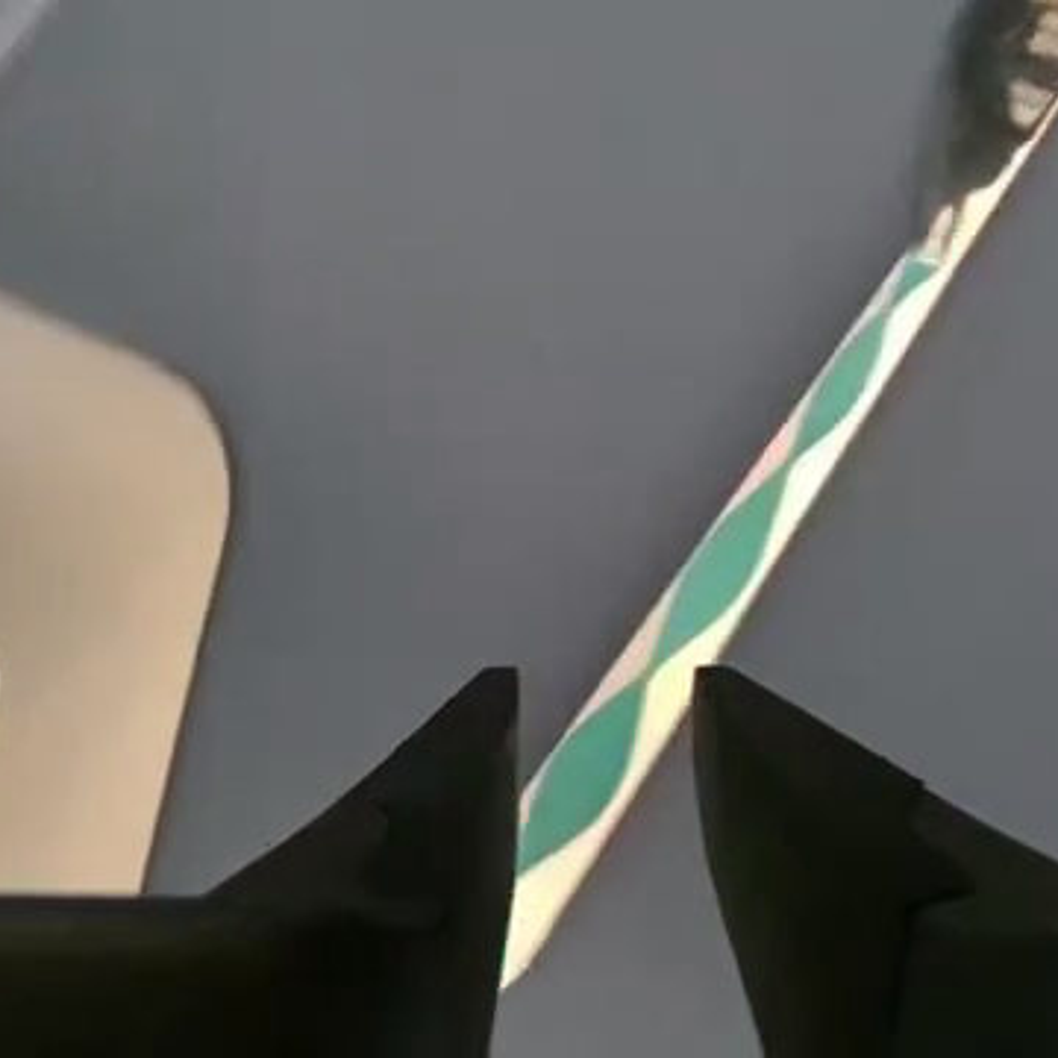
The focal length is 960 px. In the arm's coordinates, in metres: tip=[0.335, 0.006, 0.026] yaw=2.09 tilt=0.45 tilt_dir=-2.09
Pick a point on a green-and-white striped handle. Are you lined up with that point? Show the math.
Green-and-white striped handle: at (742, 545)
Going straight down, the gripper lands at: (632, 676)
Error right in the image ≈ 0.016 m
Error up in the image ≈ 0.018 m
Image right, in the arm's axes = (cos(yaw), sin(yaw)) = (cos(2.09), sin(2.09)) = (-0.496, 0.868)
Image up, in the arm's axes = (-sin(yaw), cos(yaw)) = (-0.868, -0.496)
Move = error right × image right + error up × image up = 0.016 × (-0.496, 0.868) + 0.018 × (-0.868, -0.496) = (-0.024, 0.005) m
New position = tip + move = (0.335, 0.006) + (-0.024, 0.005) = (0.311, 0.011) m
Distance to move = √((-0.024)² + 0.005²) = 0.025 m
Lined up (within 0.02 m)? 0.025 ≥ 0.02, so no
